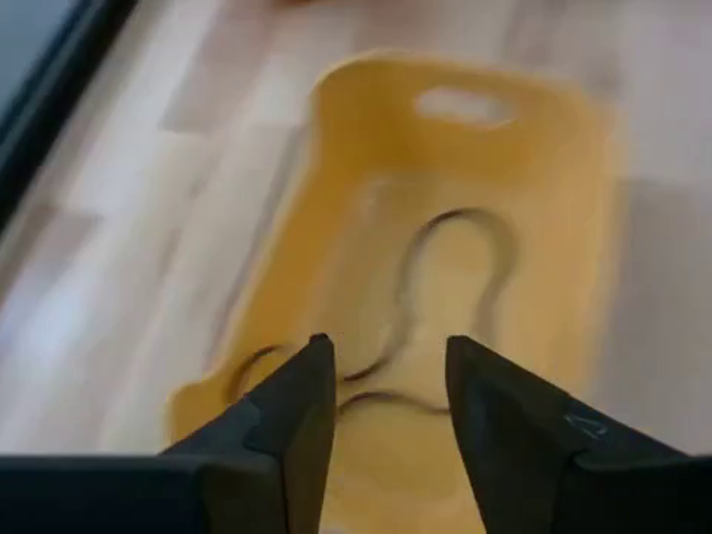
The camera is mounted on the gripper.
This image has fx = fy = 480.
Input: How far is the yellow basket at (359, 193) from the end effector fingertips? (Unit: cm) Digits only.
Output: 11.2
